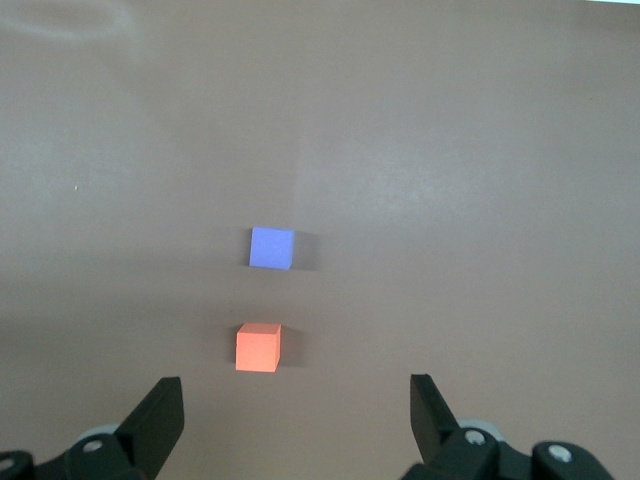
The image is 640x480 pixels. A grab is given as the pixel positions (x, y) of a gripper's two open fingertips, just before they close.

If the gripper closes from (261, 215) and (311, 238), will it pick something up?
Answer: No

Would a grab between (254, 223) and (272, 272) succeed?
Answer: Yes

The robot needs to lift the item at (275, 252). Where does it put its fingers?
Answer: [[248, 244], [299, 249]]

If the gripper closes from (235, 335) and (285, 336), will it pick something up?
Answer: Yes

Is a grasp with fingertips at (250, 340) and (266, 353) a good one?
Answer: No

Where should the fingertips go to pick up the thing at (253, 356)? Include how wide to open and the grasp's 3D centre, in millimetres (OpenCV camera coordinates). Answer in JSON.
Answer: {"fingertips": [[234, 343], [284, 347]], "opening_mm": 82, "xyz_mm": [-104, 171, 634]}

